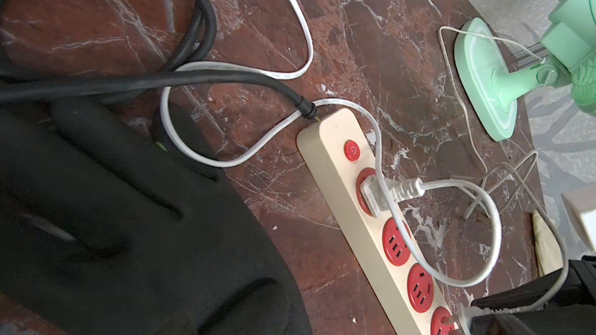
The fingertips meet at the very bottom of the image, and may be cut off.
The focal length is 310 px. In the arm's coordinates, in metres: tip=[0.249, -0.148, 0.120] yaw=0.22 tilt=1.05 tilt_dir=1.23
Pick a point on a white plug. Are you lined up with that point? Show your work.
White plug: at (377, 191)
Going straight down, the gripper lands at: (210, 311)
Offset right in the image ≈ 0.098 m
Offset up in the image ≈ 0.072 m
Image right, in the arm's axes = (cos(yaw), sin(yaw)) = (cos(0.22), sin(0.22)) = (0.976, 0.218)
Image up, in the arm's axes = (-sin(yaw), cos(yaw)) = (-0.218, 0.976)
Move = offset right × image right + offset up × image up = 0.098 × (0.976, 0.218) + 0.072 × (-0.218, 0.976) = (0.080, 0.092) m
Goal = tip + move = (0.249, -0.148) + (0.080, 0.092) = (0.329, -0.056) m
Length of the move = √(0.080² + 0.092²) = 0.122 m
Lined up (within 0.02 m)? 0.122 ≥ 0.02, so no
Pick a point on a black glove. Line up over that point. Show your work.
Black glove: at (116, 219)
Going straight down, the gripper lands at: (210, 311)
Offset right in the image ≈ -0.052 m
Offset up in the image ≈ 0.039 m
Image right, in the arm's axes = (cos(yaw), sin(yaw)) = (cos(0.22), sin(0.22)) = (0.976, 0.218)
Image up, in the arm's axes = (-sin(yaw), cos(yaw)) = (-0.218, 0.976)
Move = offset right × image right + offset up × image up = -0.052 × (0.976, 0.218) + 0.039 × (-0.218, 0.976) = (-0.059, 0.027) m
Goal = tip + move = (0.249, -0.148) + (-0.059, 0.027) = (0.190, -0.121) m
Length of the move = √((-0.059)² + 0.027²) = 0.065 m
Lined up before the move (within 0.02 m)? 0.065 ≥ 0.02, so no
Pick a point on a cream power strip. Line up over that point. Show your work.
Cream power strip: at (330, 172)
Going straight down, the gripper lands at: (210, 311)
Offset right in the image ≈ 0.073 m
Offset up in the image ≈ 0.086 m
Image right, in the arm's axes = (cos(yaw), sin(yaw)) = (cos(0.22), sin(0.22)) = (0.976, 0.218)
Image up, in the arm's axes = (-sin(yaw), cos(yaw)) = (-0.218, 0.976)
Move = offset right × image right + offset up × image up = 0.073 × (0.976, 0.218) + 0.086 × (-0.218, 0.976) = (0.052, 0.100) m
Goal = tip + move = (0.249, -0.148) + (0.052, 0.100) = (0.301, -0.048) m
Length of the move = √(0.052² + 0.100²) = 0.113 m
Lined up before the move (within 0.02 m)? 0.113 ≥ 0.02, so no
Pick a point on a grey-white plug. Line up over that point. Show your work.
Grey-white plug: at (465, 315)
Going straight down, the gripper lands at: (210, 311)
Offset right in the image ≈ 0.176 m
Offset up in the image ≈ -0.009 m
Image right, in the arm's axes = (cos(yaw), sin(yaw)) = (cos(0.22), sin(0.22)) = (0.976, 0.218)
Image up, in the arm's axes = (-sin(yaw), cos(yaw)) = (-0.218, 0.976)
Move = offset right × image right + offset up × image up = 0.176 × (0.976, 0.218) + (-0.009) × (-0.218, 0.976) = (0.174, 0.030) m
Goal = tip + move = (0.249, -0.148) + (0.174, 0.030) = (0.423, -0.118) m
Length of the move = √(0.174² + 0.030²) = 0.177 m
Lined up before the move (within 0.02 m)? 0.177 ≥ 0.02, so no
